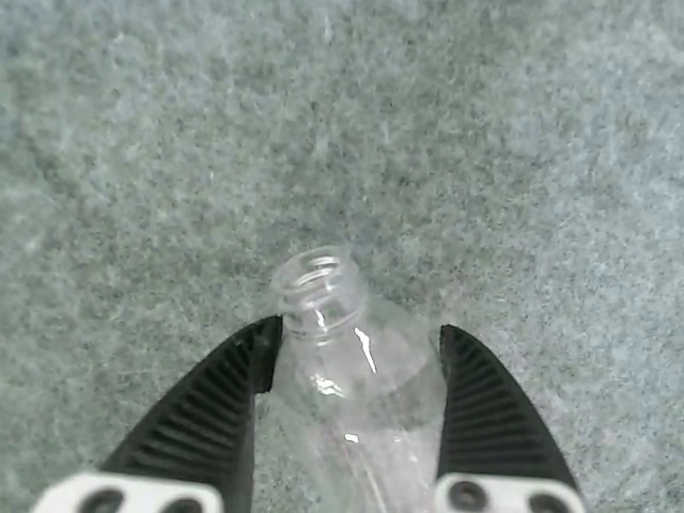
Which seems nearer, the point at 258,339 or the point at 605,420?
the point at 258,339

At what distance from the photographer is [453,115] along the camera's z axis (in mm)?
146

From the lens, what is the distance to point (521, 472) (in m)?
0.079

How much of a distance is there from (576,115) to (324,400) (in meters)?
0.119

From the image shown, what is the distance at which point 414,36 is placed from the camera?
0.140 meters

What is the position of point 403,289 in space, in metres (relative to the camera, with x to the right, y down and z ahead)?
(0.016, 0.010, 0.152)

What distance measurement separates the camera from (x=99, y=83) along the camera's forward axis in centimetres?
12.5

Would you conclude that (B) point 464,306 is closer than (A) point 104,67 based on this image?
No

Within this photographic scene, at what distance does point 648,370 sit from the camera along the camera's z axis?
0.575 feet

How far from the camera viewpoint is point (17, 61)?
12.0 cm

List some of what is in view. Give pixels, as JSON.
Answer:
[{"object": "clear bottle", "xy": [342, 369]}]

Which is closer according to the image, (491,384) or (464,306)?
(491,384)

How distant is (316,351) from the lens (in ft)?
0.460

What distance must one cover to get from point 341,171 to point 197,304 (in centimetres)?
5.7

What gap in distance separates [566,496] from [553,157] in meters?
0.111

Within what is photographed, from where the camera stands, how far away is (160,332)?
138 mm

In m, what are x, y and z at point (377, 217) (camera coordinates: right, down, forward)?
(0.007, -0.012, 0.146)

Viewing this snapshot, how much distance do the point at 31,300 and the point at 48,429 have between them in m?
0.037
